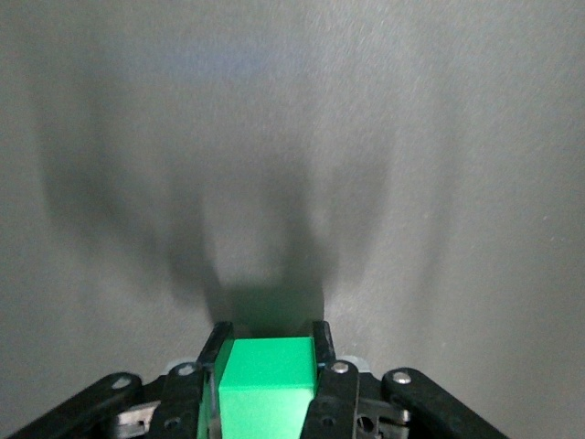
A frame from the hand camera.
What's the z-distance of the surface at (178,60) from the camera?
134 mm or so.
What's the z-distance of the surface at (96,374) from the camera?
169 mm or so.
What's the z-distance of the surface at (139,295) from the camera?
159 mm or so.
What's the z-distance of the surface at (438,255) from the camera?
159 mm or so.
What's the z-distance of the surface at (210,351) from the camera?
132 mm or so.
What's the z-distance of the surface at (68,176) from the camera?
144 mm or so.
